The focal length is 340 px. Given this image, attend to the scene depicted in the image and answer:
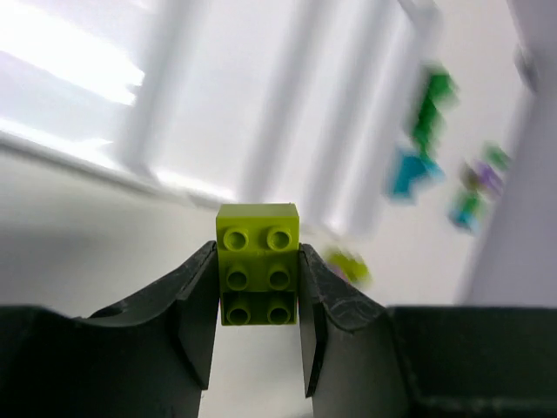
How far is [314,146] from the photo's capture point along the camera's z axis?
33.5 centimetres

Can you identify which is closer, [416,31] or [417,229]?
[416,31]

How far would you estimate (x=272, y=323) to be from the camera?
13.7 cm

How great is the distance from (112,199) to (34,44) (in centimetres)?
9.6

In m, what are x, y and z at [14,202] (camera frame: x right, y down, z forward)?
(-0.148, -0.006, 0.194)

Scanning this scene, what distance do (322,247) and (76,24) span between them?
0.296m

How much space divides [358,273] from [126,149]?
26.2 centimetres

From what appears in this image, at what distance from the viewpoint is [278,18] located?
0.274 m

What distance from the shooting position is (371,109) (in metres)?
0.379

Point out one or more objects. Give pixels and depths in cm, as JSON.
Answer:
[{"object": "yellow-green brick", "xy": [258, 263], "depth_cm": 13.2}]

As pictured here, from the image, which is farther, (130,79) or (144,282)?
(144,282)

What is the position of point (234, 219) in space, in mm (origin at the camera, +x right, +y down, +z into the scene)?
(-14, 2, 128)

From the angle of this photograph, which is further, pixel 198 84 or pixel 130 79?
pixel 198 84

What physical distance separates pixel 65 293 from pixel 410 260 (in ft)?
1.556

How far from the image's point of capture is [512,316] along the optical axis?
0.110 feet

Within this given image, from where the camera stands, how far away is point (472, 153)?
0.598 meters

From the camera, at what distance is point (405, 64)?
15.52 inches

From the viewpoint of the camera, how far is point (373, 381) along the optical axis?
4.8cm
